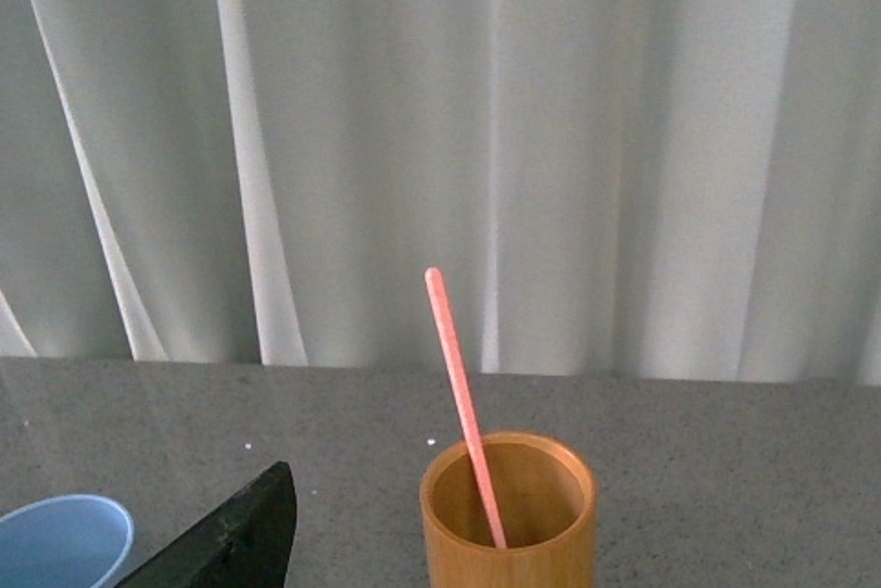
hand lateral shift for the blue cup (m) = left 0.253
distance from camera to the blue cup (m) = 0.372
Vertical direction from the gripper axis to the blue cup in wrist view = down
